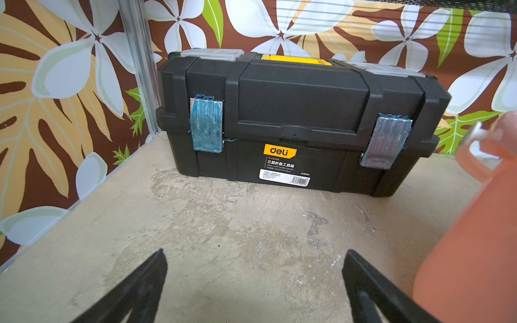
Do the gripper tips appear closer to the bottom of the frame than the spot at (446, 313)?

no

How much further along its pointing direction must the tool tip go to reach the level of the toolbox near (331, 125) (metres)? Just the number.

0.183

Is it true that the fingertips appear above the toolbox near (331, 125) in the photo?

no

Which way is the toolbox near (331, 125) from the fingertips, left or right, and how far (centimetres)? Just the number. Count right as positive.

+10.4

